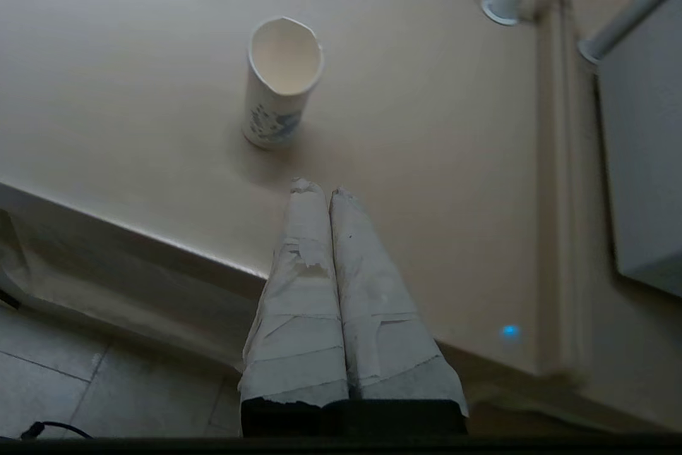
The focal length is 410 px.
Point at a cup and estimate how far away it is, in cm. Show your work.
Location: (281, 82)
Opposite edges: (246, 80), (316, 85)
Span in the image = sqrt((316 - 246)**2 + (85 - 80)**2) = 70 px
Physical span ~ 5.4 cm
Depth = focal length * physical span / span in the image = 410 * 5.4 / 70 = 31.6 cm
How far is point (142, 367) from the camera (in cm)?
110.2
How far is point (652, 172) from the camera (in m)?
0.390
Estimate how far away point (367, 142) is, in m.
0.416
